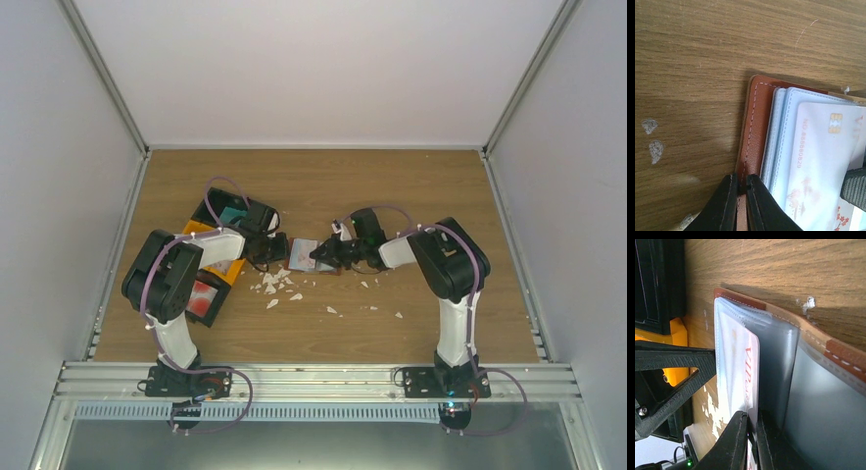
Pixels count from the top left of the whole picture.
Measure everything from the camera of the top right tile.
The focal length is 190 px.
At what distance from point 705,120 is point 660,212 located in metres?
0.044

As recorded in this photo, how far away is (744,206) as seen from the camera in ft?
0.336

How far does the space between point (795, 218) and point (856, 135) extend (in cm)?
6.4

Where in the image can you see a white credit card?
(819,155)

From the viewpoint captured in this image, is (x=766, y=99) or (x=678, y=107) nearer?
(x=678, y=107)

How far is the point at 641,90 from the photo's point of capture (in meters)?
0.071

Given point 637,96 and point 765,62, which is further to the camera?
point 765,62

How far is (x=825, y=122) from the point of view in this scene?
0.366 ft

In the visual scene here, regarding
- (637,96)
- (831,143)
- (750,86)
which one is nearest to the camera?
(637,96)

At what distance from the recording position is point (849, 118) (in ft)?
0.392

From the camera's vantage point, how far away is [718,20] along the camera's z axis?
0.083 m

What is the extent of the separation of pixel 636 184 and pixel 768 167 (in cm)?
6.2

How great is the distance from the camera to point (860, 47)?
13.8 cm

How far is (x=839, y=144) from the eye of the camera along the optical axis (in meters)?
0.118

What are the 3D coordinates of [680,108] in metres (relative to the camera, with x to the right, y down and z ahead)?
(-0.030, -0.003, 0.079)

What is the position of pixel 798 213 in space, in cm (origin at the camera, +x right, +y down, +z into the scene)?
(2.8, 5.7, 11.2)

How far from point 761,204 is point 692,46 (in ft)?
0.217

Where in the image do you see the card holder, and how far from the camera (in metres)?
(755, 125), 0.098 metres

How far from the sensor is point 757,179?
0.084 metres
